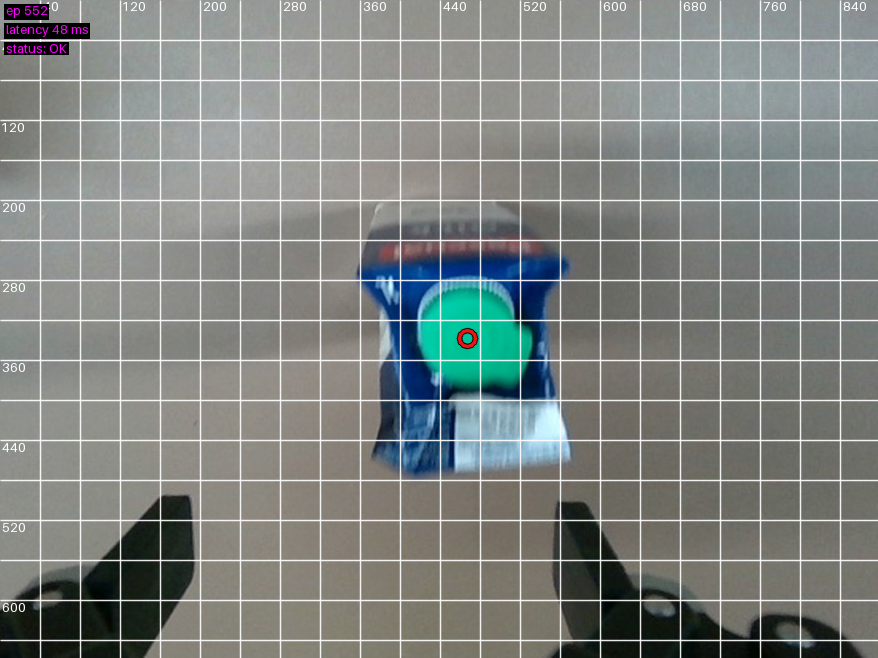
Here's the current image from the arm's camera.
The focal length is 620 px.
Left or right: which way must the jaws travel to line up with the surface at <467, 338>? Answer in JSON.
{"value": "right"}
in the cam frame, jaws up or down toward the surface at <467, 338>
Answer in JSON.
{"value": "up"}
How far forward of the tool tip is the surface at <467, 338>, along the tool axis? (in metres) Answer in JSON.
{"value_m": 0.045}
